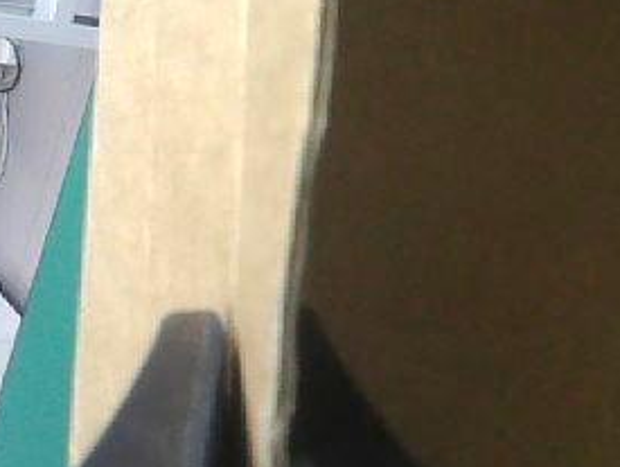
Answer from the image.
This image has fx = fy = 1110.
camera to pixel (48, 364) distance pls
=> About 53.9 cm.
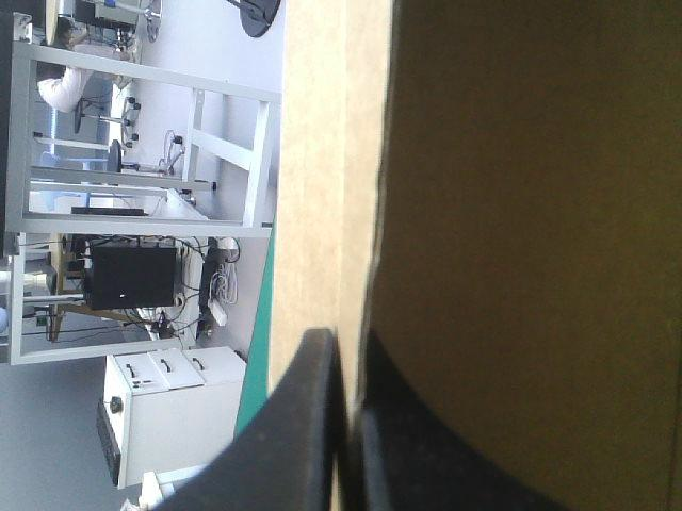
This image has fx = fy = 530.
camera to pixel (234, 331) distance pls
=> About 236.2 cm.
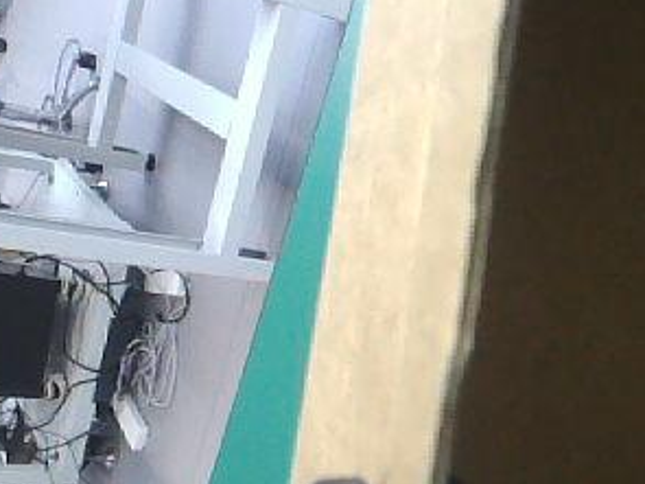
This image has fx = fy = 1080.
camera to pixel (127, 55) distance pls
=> About 234.6 cm.
